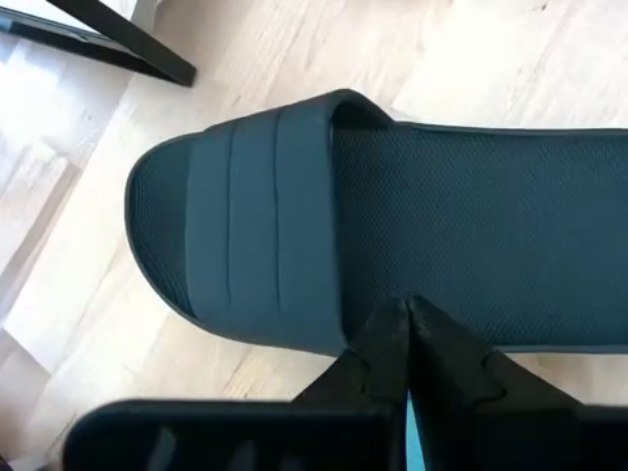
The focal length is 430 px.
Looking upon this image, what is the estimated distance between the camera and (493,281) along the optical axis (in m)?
0.136

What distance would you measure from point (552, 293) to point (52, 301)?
249 millimetres

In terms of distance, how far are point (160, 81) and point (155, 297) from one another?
113 mm

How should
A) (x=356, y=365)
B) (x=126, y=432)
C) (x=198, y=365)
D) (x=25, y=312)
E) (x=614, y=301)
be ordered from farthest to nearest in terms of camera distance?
1. (x=25, y=312)
2. (x=198, y=365)
3. (x=614, y=301)
4. (x=356, y=365)
5. (x=126, y=432)

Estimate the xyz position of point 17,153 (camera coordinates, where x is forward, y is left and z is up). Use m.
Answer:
(0.266, 0.174, 0.048)

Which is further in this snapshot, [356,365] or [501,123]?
[501,123]

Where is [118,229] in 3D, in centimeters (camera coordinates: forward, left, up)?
(23.4, 10.3, 0.3)

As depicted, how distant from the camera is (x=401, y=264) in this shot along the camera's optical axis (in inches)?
5.70

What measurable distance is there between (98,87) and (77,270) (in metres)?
0.102

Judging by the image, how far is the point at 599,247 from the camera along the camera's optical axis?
125 millimetres

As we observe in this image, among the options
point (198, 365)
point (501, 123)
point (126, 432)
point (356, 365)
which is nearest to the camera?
point (126, 432)

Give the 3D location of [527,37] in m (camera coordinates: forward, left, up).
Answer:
(0.166, -0.088, 0.081)

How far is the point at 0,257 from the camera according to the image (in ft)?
0.862

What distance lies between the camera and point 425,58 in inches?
7.13

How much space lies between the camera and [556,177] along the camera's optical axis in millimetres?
132

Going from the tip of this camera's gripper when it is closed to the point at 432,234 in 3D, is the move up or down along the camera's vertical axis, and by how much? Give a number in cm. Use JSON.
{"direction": "up", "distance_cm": 2.1}

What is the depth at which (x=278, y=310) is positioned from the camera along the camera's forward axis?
136mm

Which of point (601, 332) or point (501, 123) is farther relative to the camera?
point (501, 123)

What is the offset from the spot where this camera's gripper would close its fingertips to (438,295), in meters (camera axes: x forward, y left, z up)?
(0.033, -0.022, 0.000)

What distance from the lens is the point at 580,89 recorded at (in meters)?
0.157

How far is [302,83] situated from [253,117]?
6.3 cm

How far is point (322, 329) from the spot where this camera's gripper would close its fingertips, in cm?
2.9

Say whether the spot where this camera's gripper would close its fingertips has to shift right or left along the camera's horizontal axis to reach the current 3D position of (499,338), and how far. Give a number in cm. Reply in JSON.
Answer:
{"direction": "right", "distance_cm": 4.1}

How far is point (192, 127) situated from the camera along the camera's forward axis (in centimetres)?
22.2

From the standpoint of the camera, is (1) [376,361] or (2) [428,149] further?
(2) [428,149]

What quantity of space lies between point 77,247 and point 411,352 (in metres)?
0.219

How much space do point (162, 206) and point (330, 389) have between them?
0.467 ft
